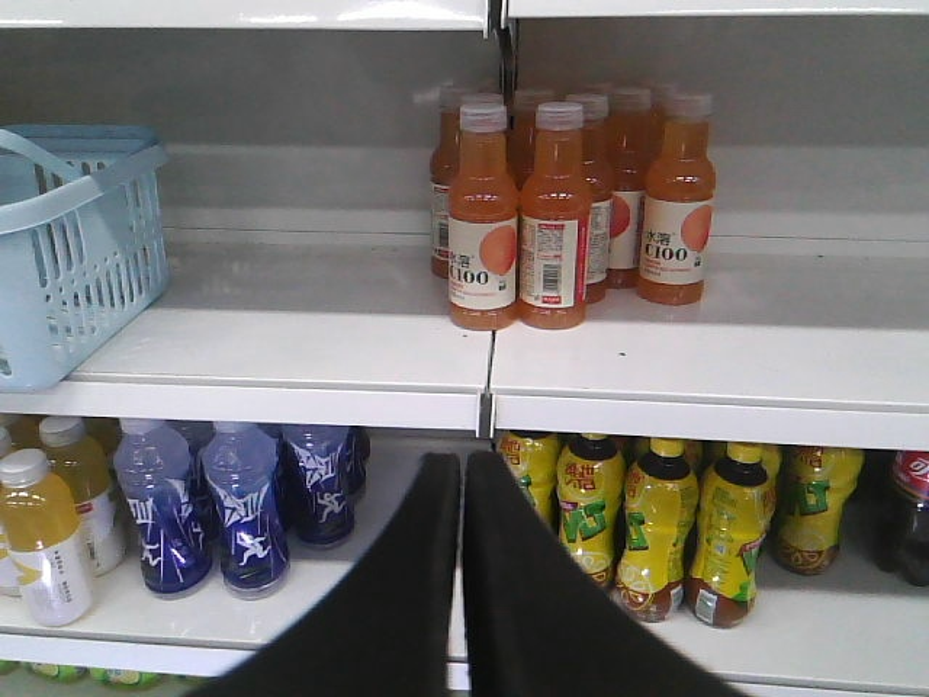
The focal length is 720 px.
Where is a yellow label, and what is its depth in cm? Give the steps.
Pixel: (659, 504)
Edge pixels: (628, 526), (685, 537)
Span in pixels = √((685 - 628)² + (537 - 526)²) = 58 px
Physical span ≈ 5.3 cm
Distance from the camera = focal length · physical span / span in pixels = 720 · 5.3 / 58 = 65.8 cm
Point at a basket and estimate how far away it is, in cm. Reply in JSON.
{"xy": [82, 240], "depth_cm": 58.3}
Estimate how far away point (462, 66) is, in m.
0.80
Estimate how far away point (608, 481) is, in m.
0.69
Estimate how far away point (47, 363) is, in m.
0.56
